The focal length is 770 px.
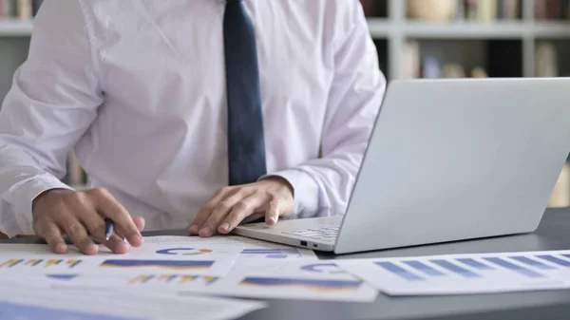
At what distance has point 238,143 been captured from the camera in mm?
1390

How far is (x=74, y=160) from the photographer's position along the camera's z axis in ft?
9.57

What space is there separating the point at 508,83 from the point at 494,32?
256 centimetres

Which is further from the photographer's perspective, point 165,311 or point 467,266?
point 467,266

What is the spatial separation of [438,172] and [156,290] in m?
0.36

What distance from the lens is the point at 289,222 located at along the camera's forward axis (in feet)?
3.70

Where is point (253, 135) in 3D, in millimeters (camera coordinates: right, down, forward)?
(-57, -44, 1390)

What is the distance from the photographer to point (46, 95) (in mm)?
1419

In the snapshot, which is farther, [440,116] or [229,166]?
[229,166]

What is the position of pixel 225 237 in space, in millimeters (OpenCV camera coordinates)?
(-81, 107, 1056)

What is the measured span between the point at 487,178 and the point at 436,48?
2.75 meters

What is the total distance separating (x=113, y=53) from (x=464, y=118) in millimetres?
761

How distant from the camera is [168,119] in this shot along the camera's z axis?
1.44 meters

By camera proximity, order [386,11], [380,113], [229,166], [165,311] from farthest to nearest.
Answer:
[386,11]
[229,166]
[380,113]
[165,311]

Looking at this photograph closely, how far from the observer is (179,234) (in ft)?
3.59

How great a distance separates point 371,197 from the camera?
2.82ft

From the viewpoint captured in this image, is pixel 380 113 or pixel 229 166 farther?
pixel 229 166

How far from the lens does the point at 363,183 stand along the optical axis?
2.75 ft

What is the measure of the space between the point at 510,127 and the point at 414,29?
235 cm

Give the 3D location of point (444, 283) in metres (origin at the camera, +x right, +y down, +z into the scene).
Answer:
(0.15, 0.12, 0.73)

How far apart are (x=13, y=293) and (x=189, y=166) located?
768 mm

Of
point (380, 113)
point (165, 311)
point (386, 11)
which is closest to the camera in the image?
point (165, 311)

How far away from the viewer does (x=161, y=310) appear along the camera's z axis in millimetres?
644
